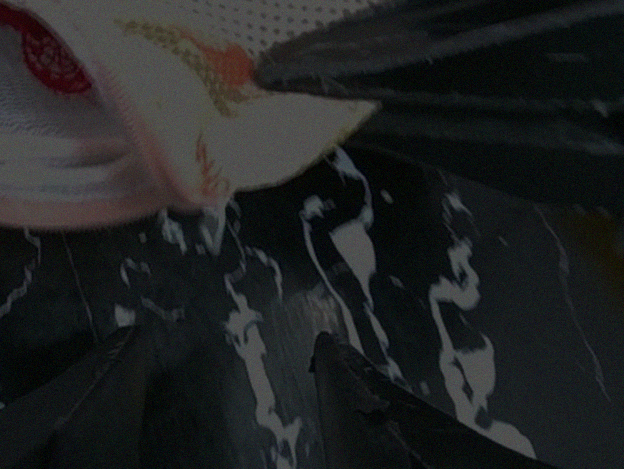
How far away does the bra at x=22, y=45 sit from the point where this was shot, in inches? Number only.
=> 5.5
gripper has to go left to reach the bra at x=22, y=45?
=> Yep.
